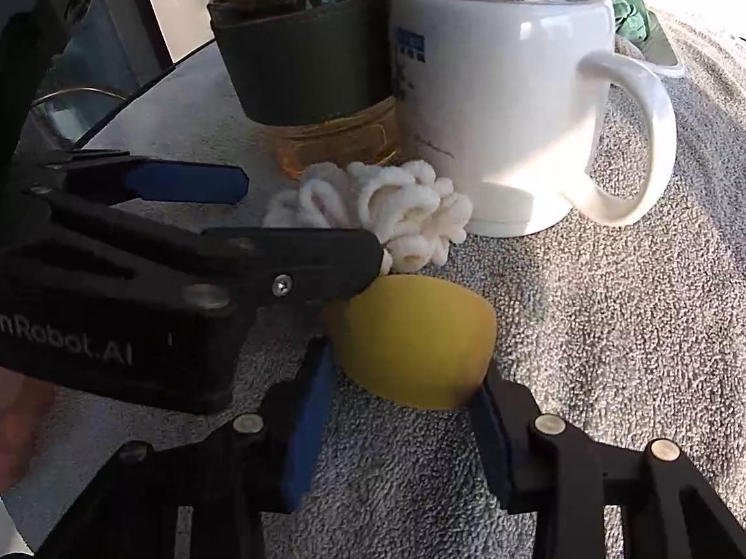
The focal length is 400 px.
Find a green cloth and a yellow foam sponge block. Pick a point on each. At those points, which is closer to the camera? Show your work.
Green cloth: at (629, 6), depth ~ 24.7 cm
Yellow foam sponge block: at (415, 341), depth ~ 9.5 cm
Depths: 9.5 < 24.7
Answer: yellow foam sponge block
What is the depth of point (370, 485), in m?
0.107
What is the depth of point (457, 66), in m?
0.112
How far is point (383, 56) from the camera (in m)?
0.151
